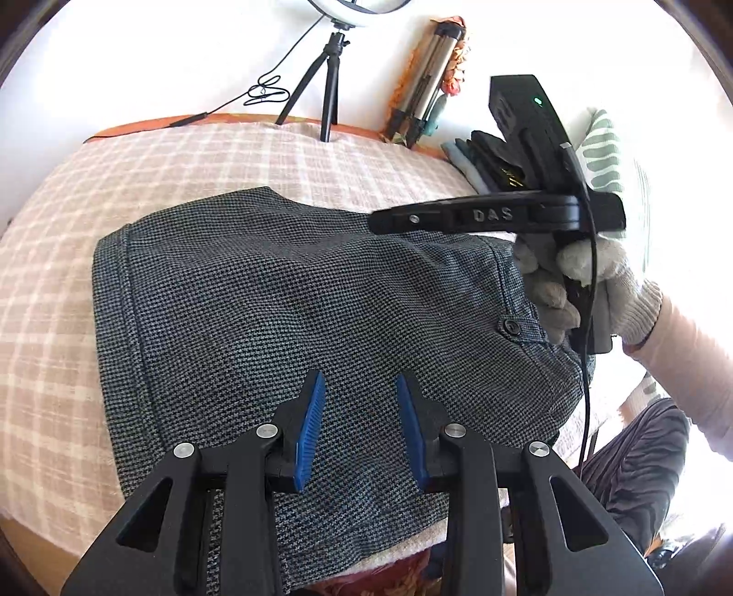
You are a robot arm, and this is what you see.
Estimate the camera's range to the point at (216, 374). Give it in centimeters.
12.9 centimeters.

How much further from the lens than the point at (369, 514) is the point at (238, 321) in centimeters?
4.5 centimeters.

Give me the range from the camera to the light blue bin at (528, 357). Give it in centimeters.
Not in frame.

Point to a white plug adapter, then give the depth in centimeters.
White plug adapter not found.

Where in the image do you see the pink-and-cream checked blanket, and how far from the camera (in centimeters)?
(192, 164), 26.9 centimeters

